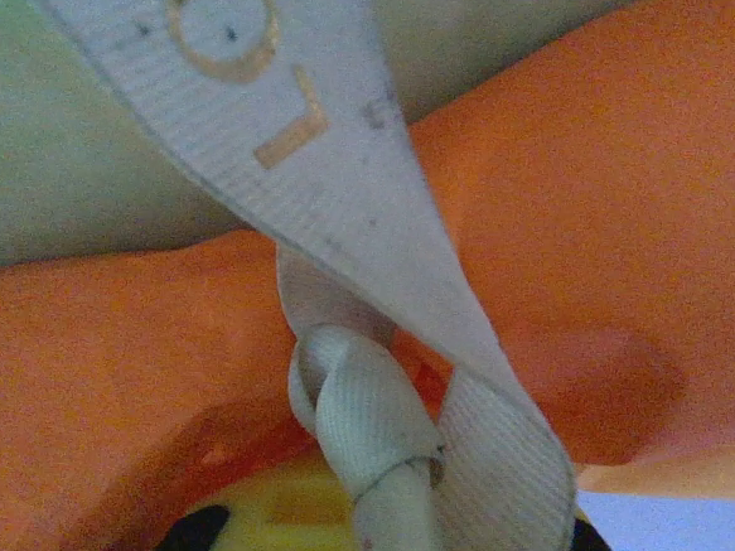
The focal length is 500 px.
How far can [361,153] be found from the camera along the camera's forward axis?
64mm

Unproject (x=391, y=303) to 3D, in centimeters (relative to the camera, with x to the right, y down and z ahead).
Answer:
(0.3, 0.4, 6.3)

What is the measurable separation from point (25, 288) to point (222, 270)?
0.102 feet

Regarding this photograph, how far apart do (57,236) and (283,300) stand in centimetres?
4.0

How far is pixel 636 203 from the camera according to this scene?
0.069 meters

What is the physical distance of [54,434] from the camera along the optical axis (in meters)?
0.073

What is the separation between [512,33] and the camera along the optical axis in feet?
0.241

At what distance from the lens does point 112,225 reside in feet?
0.278

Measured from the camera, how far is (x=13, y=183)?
0.073 meters

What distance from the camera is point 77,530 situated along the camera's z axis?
0.232 feet

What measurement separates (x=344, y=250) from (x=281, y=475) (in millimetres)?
35

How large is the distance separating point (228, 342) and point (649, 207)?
0.066m

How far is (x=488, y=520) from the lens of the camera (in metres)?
0.059

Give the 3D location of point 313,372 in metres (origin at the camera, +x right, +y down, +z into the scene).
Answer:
(-0.008, 0.015, 0.076)

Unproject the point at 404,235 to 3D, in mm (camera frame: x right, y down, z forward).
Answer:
(5, -5, 66)

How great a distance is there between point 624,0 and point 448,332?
0.191 ft

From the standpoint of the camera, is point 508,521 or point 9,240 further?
point 9,240

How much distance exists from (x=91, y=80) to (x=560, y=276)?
70 mm

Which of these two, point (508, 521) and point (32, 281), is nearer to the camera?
point (508, 521)

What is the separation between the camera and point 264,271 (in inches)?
3.32
